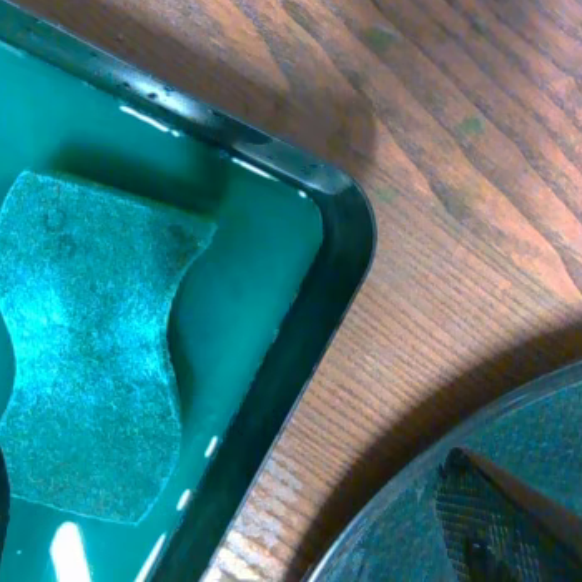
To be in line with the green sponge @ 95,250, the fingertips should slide 4.1 cm to the left.
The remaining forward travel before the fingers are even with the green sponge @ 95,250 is 9.3 cm.
